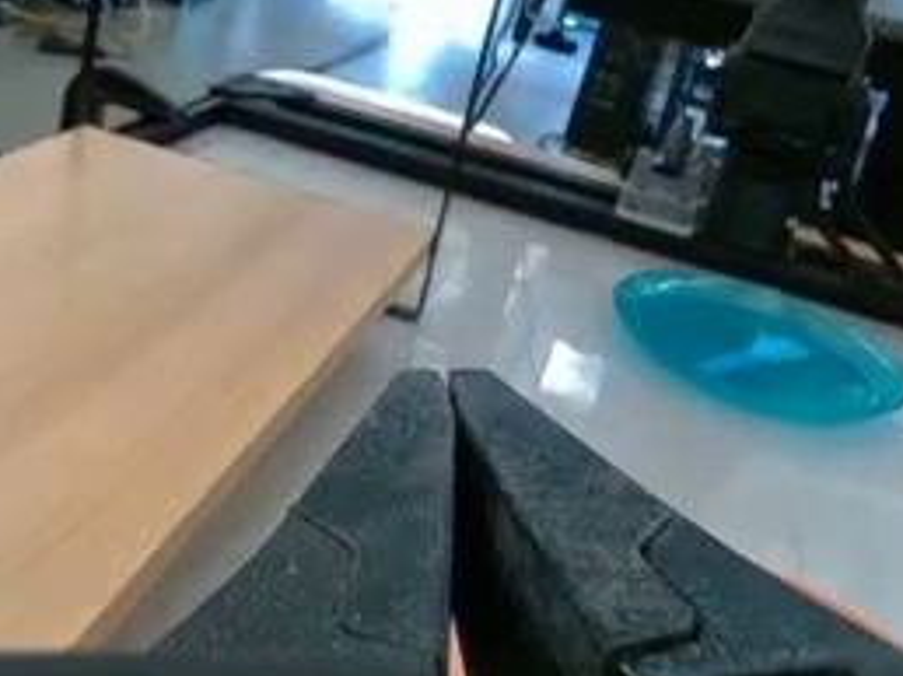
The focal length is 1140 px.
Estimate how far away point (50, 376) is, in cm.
38.0
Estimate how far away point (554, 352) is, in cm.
58.8
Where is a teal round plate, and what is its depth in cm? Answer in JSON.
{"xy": [740, 338], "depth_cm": 61.4}
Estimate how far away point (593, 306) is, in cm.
65.1
